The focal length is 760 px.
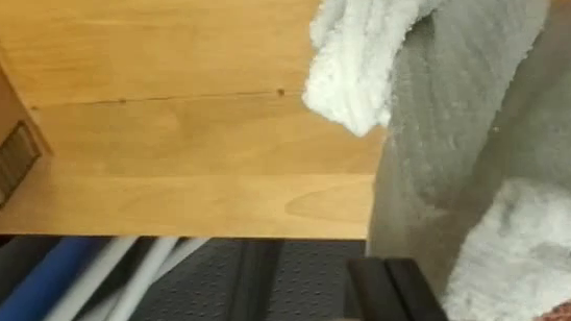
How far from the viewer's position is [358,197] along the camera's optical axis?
0.626m

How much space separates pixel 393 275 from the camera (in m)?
0.158

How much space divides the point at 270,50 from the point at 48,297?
3.532ft

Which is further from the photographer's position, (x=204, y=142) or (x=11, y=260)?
(x=11, y=260)

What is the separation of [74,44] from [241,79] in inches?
5.36

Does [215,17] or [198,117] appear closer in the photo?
[215,17]

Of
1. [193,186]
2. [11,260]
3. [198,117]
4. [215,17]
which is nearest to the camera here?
[215,17]

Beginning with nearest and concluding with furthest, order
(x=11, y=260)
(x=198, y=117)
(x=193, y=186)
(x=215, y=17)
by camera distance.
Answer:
1. (x=215, y=17)
2. (x=198, y=117)
3. (x=193, y=186)
4. (x=11, y=260)

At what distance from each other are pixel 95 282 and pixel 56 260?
1.309ft

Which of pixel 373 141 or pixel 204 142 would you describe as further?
pixel 204 142

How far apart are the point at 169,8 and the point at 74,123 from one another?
15.6 cm

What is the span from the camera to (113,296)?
1265mm

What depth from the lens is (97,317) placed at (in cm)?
122.3

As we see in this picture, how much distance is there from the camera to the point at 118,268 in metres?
1.296

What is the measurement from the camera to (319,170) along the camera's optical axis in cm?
61.9

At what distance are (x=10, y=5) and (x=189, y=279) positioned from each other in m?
0.824

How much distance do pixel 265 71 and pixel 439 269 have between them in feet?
1.327

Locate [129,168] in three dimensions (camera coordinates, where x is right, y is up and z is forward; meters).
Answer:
(-0.138, -0.007, 0.670)

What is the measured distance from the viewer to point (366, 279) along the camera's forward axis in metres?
0.154

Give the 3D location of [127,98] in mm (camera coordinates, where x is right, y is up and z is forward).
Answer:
(-129, 50, 621)

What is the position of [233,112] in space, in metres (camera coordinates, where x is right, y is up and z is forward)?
(-0.041, 0.038, 0.604)

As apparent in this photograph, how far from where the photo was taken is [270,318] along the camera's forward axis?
1396mm

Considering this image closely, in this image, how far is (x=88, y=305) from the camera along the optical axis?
1.227m
